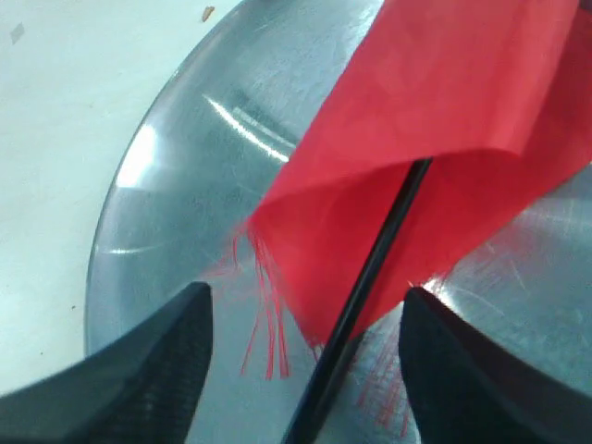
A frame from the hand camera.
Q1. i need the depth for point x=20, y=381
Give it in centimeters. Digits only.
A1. 22.0

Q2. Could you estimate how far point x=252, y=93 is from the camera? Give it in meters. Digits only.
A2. 0.223

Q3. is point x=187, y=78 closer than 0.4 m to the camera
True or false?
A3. True

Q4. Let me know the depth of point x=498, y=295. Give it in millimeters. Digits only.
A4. 135

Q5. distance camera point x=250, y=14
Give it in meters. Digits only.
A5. 0.233

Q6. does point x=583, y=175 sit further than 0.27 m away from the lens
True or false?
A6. False

